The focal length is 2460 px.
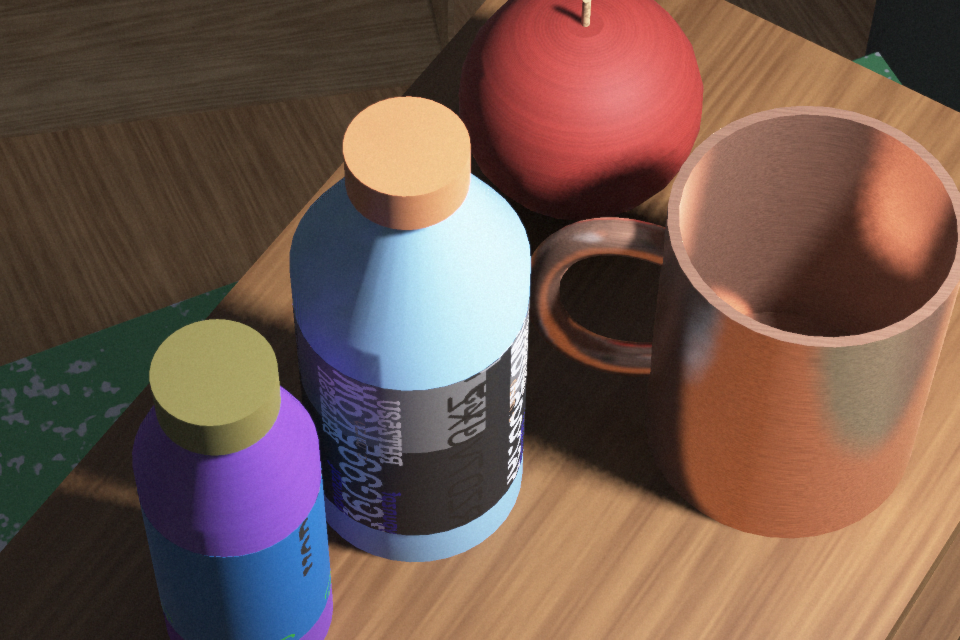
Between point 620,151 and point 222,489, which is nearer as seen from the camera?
point 222,489

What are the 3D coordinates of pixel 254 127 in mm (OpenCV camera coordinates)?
(-230, -197, 2508)

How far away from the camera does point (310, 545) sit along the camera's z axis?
620mm

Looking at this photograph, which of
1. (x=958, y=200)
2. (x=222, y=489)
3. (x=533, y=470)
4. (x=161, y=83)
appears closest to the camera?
(x=222, y=489)

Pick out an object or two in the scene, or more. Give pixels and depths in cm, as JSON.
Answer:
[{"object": "bottle", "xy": [413, 337], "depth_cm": 59.4}]

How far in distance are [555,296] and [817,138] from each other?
82mm

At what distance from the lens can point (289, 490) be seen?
0.59 meters

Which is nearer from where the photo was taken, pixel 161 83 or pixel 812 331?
pixel 812 331

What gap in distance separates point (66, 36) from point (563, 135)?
1940 mm

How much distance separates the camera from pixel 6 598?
0.67 m

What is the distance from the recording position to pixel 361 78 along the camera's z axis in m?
2.54

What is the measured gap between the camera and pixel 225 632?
24.96 inches

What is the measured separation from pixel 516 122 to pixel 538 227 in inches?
2.06

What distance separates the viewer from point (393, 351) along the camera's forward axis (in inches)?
23.45

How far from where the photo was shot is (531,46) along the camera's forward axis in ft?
2.31

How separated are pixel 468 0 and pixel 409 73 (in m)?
0.12

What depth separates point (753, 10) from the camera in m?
2.60

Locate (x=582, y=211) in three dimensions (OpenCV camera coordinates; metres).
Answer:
(0.030, -0.032, 0.719)
